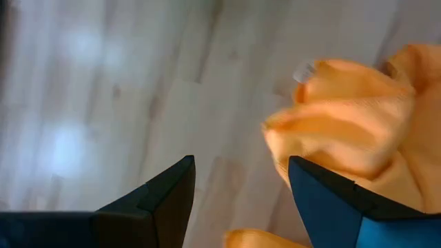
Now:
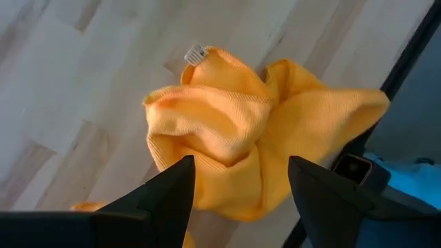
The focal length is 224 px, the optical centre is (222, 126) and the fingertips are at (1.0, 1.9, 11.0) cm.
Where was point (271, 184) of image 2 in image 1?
[433, 195]
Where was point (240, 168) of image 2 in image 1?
[389, 179]
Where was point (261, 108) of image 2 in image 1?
[400, 107]
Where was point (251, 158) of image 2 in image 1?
[398, 166]
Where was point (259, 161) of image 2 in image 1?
[409, 169]
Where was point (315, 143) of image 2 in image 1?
out of view
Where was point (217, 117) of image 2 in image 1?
[346, 128]
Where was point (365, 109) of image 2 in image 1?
out of view
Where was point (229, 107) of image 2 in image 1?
[358, 114]
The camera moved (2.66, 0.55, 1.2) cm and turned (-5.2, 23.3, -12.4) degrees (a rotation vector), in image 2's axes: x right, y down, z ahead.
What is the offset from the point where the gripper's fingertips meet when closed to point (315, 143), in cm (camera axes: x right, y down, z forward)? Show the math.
Match in image 1: out of view, so can't triangulate
Depth ~ 23.1 cm
Right of the camera = (x - centre x) * depth / focal length = (315 - 222) * 23.1 / 224 = 9.6 cm
Down from the camera = (y - centre y) * depth / focal length = (143 - 126) * 23.1 / 224 = 1.8 cm
Offset = (right, down, depth) - fingertips = (9.6, 1.8, 23.1) - (1.0, 1.9, 11.0) = (8.6, -0.1, 12.1) cm
Is that point where the fingertips would close? no
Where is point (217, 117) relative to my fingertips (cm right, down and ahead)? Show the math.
Match in image 1: (346, 128)
Lens distortion: small
With the camera's turn undone = (346, 128) rotated by (5.2, -23.3, 12.4) degrees = (244, 123)
Parallax in x = 244 - 217 = 27 px
Pixels from centre = 244 - 222 = 22 px
Depth = (focal length * move right - pixels from centre * move ahead) / parallax = (224 * 2.66 - 22 * 1.2) / 27 = (595.84 - 26.4) / 27 = 569.44 / 27 = 21.1 cm
Right of the camera = (x - centre x) * depth / focal length = (217 - 222) * 21.1 / 224 = -0.5 cm
Down from the camera = (y - centre y) * depth / focal length = (117 - 126) * 21.1 / 224 = -0.8 cm
Offset = (right, down, depth) - fingertips = (-0.5, -0.8, 21.1) - (1.0, 1.9, 11.0) = (-1.5, -2.7, 10.1) cm
Is that point where the fingertips would close? no
